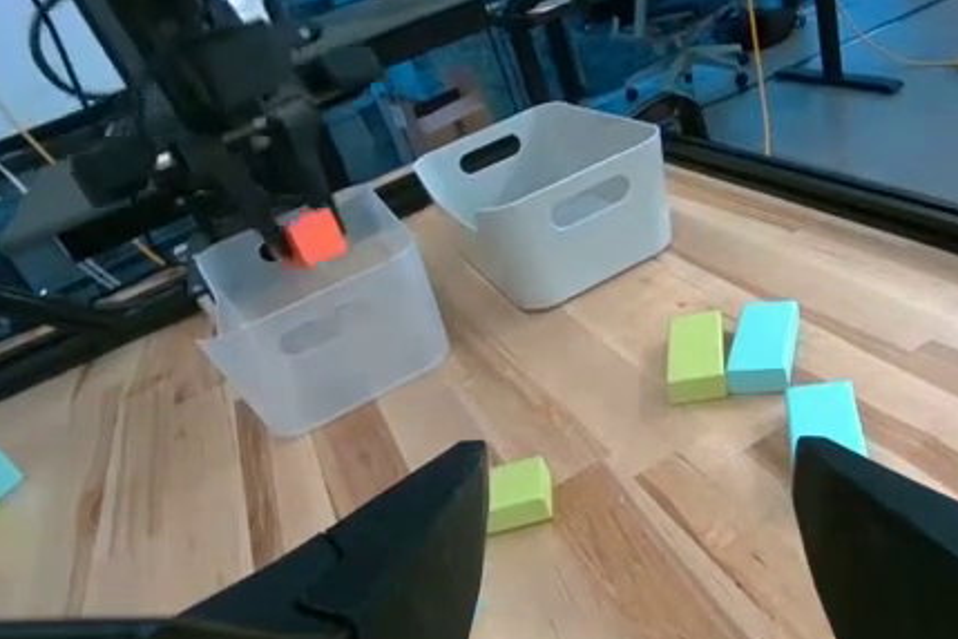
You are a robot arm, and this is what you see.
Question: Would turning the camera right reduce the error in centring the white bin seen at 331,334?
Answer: no

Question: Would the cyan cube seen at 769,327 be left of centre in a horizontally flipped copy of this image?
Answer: yes

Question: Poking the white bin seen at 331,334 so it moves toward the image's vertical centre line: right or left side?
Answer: left

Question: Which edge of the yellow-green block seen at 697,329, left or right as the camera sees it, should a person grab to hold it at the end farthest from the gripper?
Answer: right

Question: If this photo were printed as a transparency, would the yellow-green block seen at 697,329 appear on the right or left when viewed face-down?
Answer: left

